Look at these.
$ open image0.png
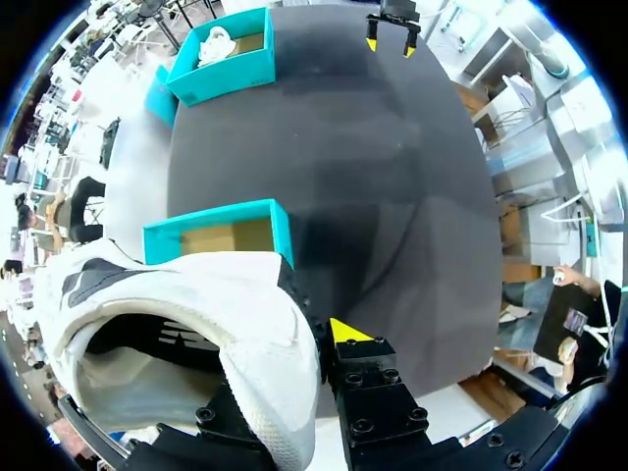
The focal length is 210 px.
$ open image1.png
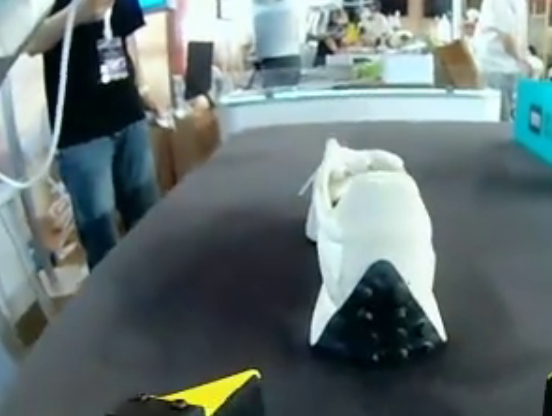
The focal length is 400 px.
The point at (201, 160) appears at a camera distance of 213 cm.
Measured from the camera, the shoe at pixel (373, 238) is 21 cm away.
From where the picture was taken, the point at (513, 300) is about 27 cm away.
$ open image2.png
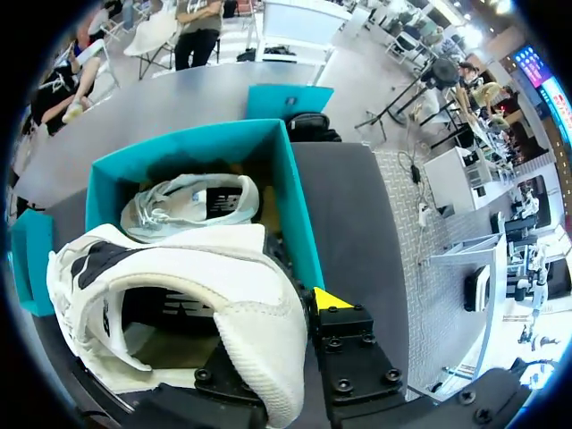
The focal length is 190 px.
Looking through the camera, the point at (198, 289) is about 6 cm away.
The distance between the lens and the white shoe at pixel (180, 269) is 6 cm.
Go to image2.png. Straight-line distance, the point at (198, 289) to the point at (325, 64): 110 cm.
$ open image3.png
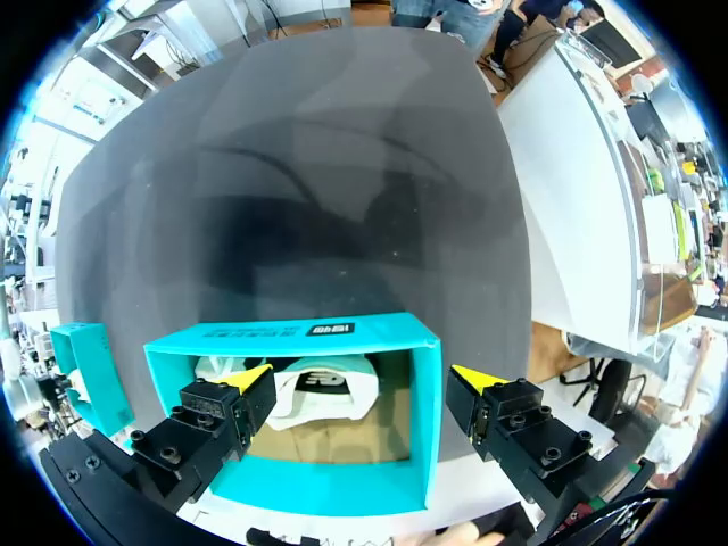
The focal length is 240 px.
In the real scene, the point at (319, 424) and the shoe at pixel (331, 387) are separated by 12 cm, point to point.
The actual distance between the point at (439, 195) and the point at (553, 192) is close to 73 cm.
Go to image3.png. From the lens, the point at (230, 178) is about 34 cm away.
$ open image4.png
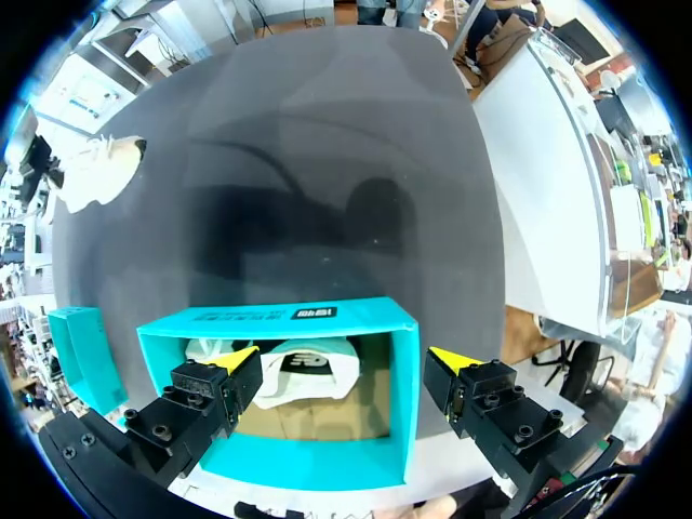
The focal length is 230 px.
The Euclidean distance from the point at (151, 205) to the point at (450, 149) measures 61 cm.
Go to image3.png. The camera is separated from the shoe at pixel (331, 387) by 31 cm.
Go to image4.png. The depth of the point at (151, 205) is 35 cm.
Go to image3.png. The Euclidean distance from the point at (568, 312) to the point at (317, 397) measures 98 cm.
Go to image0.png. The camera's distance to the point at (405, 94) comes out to 47 cm.
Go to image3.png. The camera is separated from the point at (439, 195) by 35 cm.
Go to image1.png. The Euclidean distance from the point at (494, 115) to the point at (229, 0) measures 482 cm.
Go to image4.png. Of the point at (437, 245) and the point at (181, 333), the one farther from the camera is the point at (437, 245).
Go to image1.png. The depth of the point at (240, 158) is 77 cm.
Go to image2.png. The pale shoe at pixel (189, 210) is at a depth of 25 cm.
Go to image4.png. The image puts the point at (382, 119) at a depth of 34 cm.
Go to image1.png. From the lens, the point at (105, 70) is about 104 cm away.
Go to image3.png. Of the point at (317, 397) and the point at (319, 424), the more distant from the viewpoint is the point at (319, 424).
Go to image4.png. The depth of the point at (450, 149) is 35 cm.
